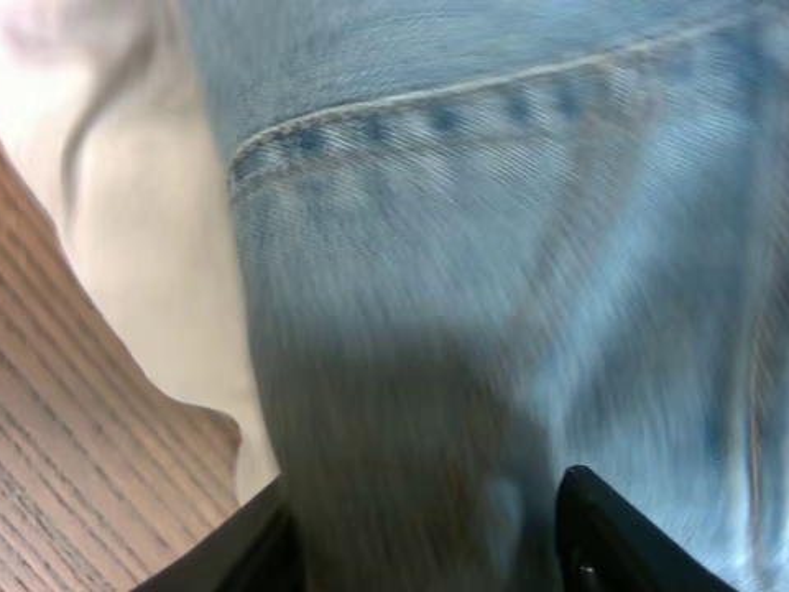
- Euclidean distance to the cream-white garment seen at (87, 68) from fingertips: 6 in.
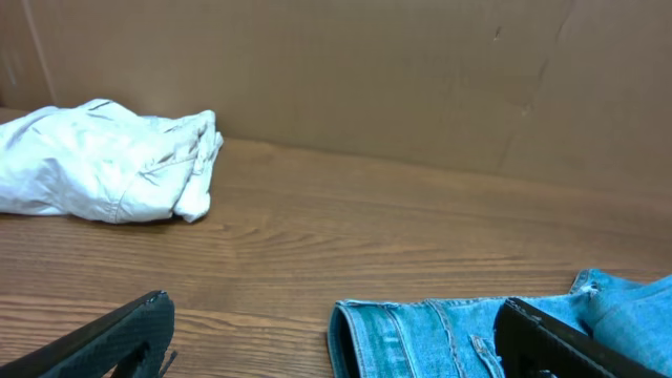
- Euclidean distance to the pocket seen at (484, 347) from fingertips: 9 in.
